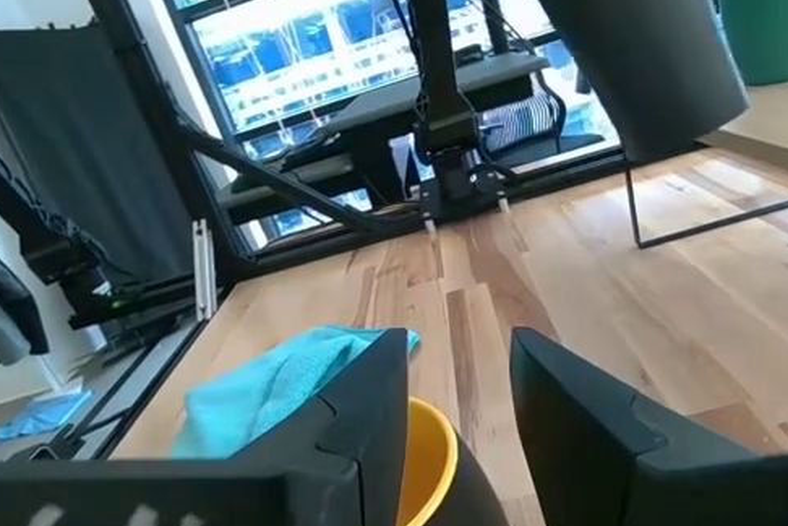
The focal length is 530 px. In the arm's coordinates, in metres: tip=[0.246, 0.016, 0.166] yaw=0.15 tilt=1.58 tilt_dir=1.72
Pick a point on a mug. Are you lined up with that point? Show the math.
Mug: at (422, 453)
Spot straight below the gripper: below the image
Offset right in the image: about -0.035 m
Offset up in the image: about 0.084 m
Image right, in the arm's axes = (cos(yaw), sin(yaw)) = (cos(0.15), sin(0.15)) = (0.989, 0.149)
Image up, in the arm's axes = (-sin(yaw), cos(yaw)) = (-0.149, 0.989)
Move = offset right * image right + offset up * image up = -0.035 * (0.989, 0.149) + 0.084 * (-0.149, 0.989) = (-0.047, 0.078) m
New position = tip + move = (0.246, 0.016) + (-0.047, 0.078) = (0.199, 0.094) m
Length of the move = sqrt((-0.047)^2 + 0.078^2) = 0.091 m
Lined up (within 0.02 m)? 0.091 >= 0.02, so no
